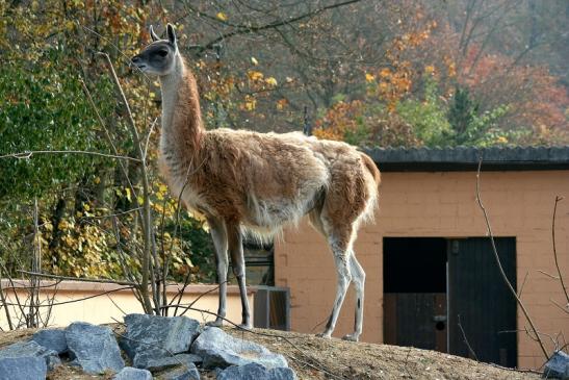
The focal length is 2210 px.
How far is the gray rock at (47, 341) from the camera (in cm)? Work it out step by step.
Edges: (31, 338), (66, 338)
True span ≈ 21.4 cm
Span in the image = 66 - 31 = 35 px
Distance from the camera = focal length × true span / span in the image = 2210 × 21.4 / 35 = 1351.3 cm
